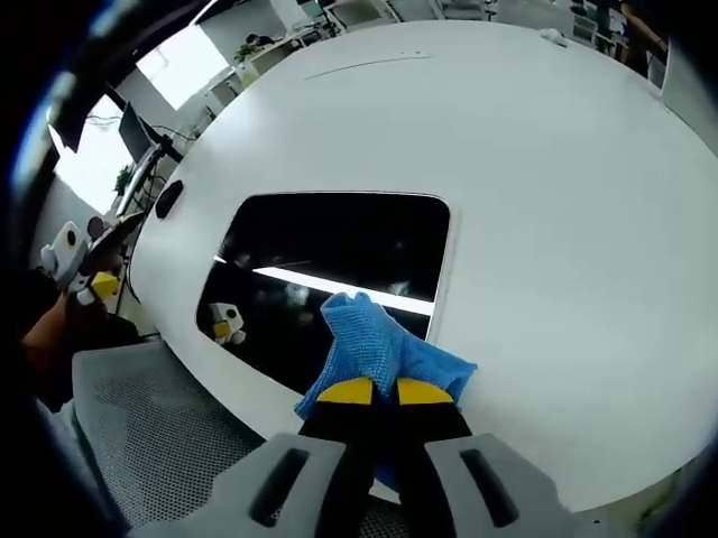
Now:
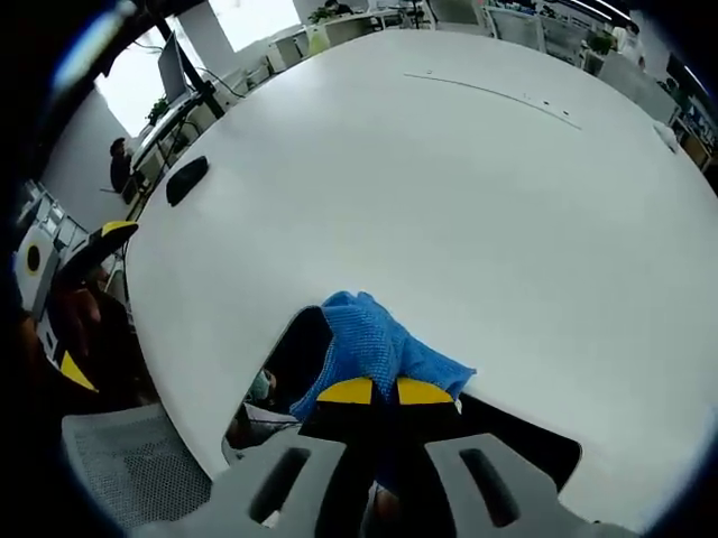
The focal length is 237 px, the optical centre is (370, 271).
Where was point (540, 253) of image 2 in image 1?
[371, 124]
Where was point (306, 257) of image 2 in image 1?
[243, 186]
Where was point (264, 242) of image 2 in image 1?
[222, 194]
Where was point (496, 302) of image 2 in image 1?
[340, 153]
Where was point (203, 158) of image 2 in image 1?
[178, 181]
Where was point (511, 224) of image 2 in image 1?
[351, 121]
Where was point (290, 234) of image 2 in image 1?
[235, 183]
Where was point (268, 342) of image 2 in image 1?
[224, 233]
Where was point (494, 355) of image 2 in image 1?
[340, 174]
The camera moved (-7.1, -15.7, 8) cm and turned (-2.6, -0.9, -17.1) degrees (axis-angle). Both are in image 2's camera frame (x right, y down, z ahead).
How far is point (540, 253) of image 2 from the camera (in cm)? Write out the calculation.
Same point in image 1: (371, 124)
Lens distortion: too large to triangulate
Depth by eye ≈ 14.3 cm
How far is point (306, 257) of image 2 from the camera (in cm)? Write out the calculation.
Same point in image 1: (243, 186)
Lens distortion: too large to triangulate
Depth by eye ≈ 18.1 cm
